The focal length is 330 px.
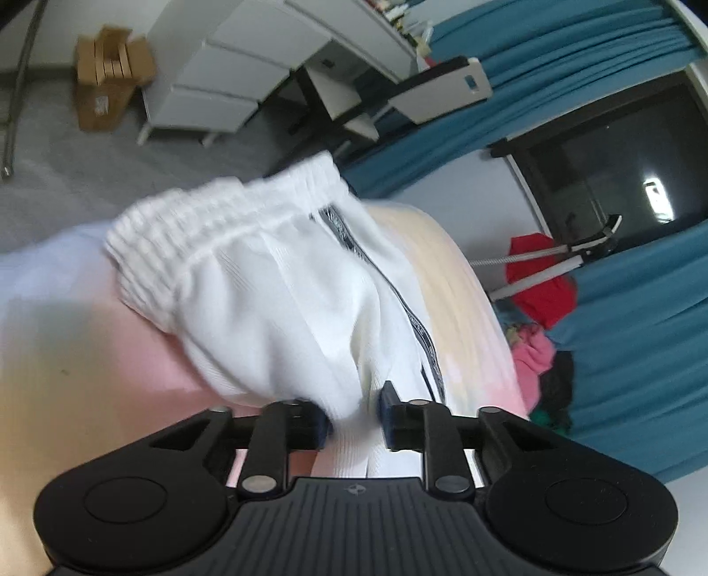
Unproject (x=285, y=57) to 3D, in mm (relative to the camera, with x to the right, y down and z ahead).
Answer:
(-230, -807, 824)

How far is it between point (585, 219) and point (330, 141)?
60.01 inches

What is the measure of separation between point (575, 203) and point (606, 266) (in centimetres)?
41.1

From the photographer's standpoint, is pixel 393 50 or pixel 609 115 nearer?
pixel 393 50

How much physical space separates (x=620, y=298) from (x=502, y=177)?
2.980 ft

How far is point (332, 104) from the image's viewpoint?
1.166 m

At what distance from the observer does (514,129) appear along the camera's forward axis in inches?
54.64

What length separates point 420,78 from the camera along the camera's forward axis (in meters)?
0.934

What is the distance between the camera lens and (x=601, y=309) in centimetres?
137.4

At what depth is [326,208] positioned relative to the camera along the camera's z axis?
0.286 m

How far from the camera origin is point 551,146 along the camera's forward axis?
1466 mm

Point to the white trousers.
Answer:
(283, 301)

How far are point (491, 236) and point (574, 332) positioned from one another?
0.696 meters

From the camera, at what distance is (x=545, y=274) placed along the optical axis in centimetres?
110.3

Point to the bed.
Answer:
[80, 355]

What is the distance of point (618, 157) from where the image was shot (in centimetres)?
126.6

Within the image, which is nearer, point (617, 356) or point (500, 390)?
point (500, 390)

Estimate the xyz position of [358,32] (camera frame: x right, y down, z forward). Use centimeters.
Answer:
(0.5, -91.7, 81.7)

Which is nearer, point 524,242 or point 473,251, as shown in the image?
point 524,242
